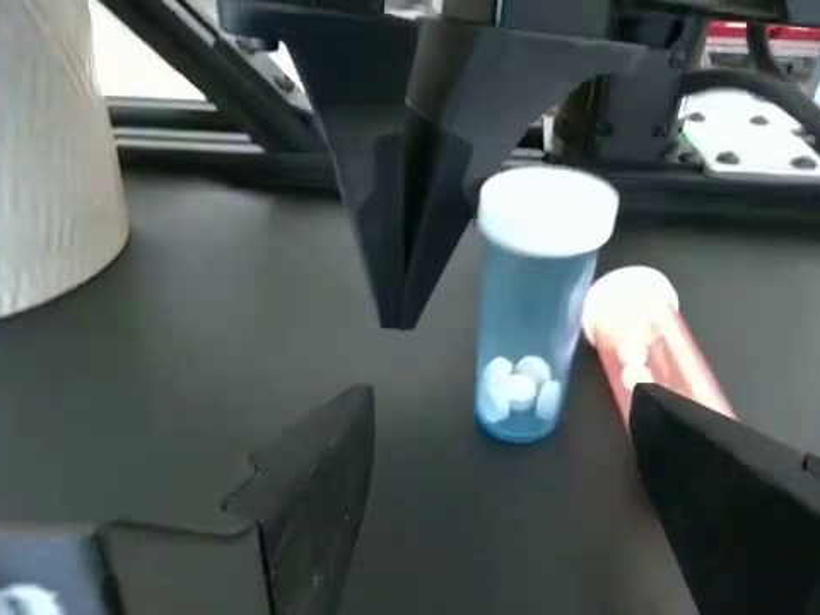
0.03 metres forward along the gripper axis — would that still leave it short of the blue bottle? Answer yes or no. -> No
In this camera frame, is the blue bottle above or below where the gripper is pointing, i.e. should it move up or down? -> Up
